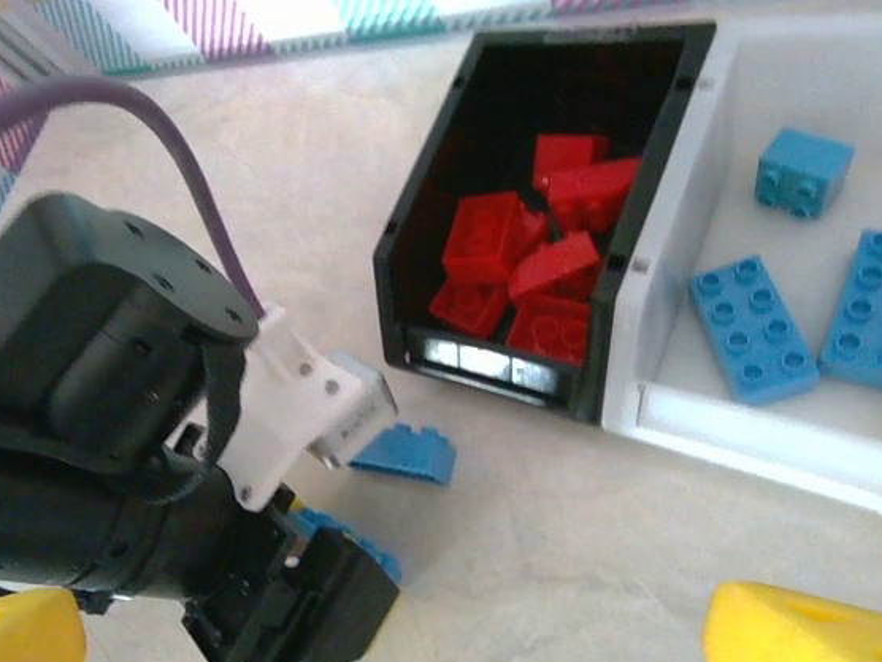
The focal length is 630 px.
Question: If you use the blue brick at [763, 357] as a reference, is the red lego at [587, 197] on the left or the right in the photo?
Answer: Left.

Question: Can you say whether the black container at [616, 83] must move left to come in line with the gripper, which is not moving? True or false?
Answer: True.

Question: What vertical direction in the picture is the black container at [616, 83] from the red lego at [587, 197], up or down?
Answer: Up.

